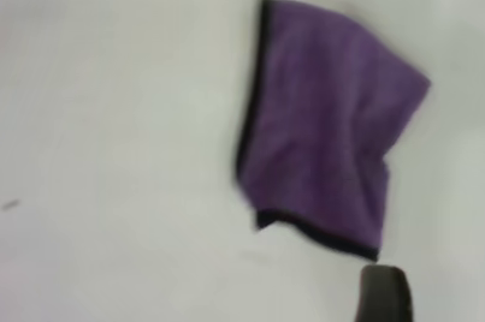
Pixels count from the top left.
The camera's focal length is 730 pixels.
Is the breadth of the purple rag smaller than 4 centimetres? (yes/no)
no
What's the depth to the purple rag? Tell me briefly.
Somewhere near 40 centimetres.
